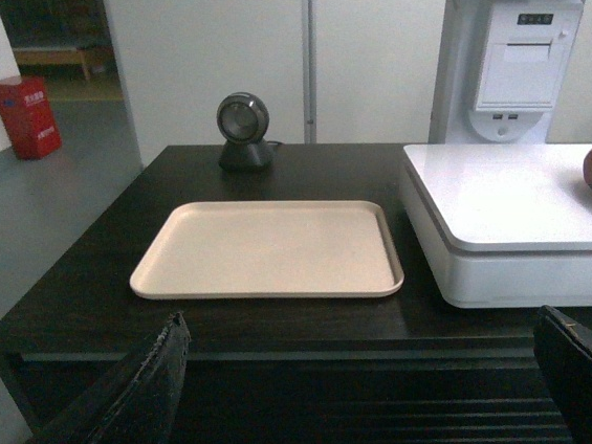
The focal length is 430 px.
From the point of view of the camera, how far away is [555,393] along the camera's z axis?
0.087m

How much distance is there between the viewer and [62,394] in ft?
1.409

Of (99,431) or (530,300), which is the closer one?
(99,431)

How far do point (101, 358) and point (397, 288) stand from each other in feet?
0.982

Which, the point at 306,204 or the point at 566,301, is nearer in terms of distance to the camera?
the point at 566,301

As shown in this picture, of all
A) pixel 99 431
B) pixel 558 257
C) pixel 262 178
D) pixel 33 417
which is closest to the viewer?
pixel 99 431

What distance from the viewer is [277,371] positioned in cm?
40.1

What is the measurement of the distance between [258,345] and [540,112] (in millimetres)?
558

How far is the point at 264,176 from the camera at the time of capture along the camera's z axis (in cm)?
74.6

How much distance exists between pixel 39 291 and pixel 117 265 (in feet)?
0.274

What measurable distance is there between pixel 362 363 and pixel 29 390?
13.08 inches

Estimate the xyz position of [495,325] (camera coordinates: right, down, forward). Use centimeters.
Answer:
(19.1, 9.9, 39.2)

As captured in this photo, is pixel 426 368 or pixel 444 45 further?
pixel 444 45

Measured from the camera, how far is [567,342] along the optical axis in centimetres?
8.2

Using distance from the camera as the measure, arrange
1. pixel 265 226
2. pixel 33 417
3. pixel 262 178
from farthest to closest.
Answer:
pixel 262 178 > pixel 265 226 > pixel 33 417

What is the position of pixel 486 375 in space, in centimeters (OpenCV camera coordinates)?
(18.6, 15.0, 39.5)

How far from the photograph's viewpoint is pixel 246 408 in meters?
0.420

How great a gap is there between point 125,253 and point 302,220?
0.762 feet

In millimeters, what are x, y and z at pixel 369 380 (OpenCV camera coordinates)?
(71, 155, 402)

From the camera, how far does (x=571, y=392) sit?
8.1cm

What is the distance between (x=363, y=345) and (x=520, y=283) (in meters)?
0.156

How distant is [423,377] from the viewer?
1.306 ft

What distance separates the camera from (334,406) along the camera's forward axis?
0.417 metres
